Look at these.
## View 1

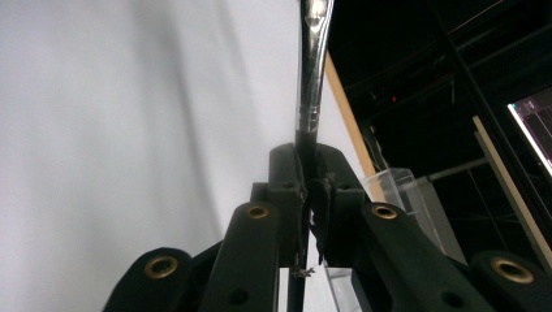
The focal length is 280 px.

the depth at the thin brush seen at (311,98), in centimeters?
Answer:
8.1
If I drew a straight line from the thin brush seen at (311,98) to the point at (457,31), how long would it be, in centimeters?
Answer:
138.0
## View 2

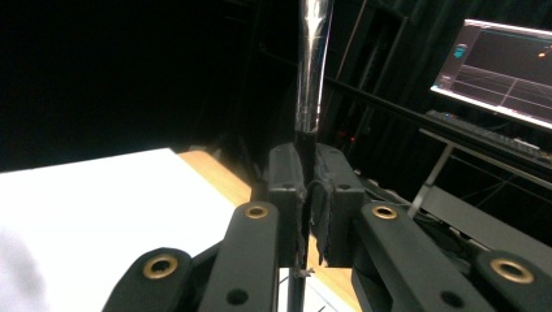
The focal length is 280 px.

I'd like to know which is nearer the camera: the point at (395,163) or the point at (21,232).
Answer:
point at (21,232)
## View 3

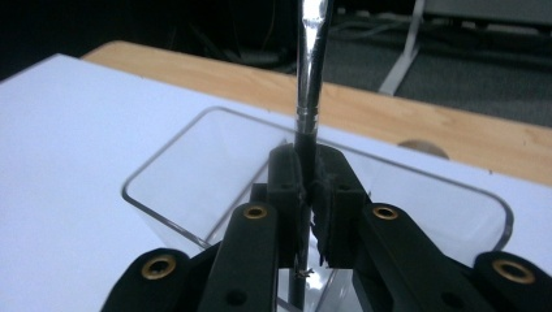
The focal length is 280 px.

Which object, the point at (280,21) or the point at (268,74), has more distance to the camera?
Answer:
point at (280,21)
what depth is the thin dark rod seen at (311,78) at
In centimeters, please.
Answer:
8.0
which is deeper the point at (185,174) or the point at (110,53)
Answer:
point at (110,53)
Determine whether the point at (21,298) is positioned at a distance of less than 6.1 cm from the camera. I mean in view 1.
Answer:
no
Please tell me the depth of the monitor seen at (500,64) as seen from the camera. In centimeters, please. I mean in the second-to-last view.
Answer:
124.9
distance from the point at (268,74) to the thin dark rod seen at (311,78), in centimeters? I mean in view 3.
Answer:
32.5
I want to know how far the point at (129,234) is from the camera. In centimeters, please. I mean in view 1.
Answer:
18.0
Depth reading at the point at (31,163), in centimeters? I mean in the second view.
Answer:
94.1
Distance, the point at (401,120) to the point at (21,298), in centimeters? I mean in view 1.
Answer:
235.5
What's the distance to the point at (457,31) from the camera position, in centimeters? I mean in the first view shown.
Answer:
114.4
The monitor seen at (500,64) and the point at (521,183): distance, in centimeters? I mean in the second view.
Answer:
66.9
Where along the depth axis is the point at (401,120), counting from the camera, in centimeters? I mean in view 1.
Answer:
218.9
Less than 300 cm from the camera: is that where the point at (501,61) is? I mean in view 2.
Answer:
yes
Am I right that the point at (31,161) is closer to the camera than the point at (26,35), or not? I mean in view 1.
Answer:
yes
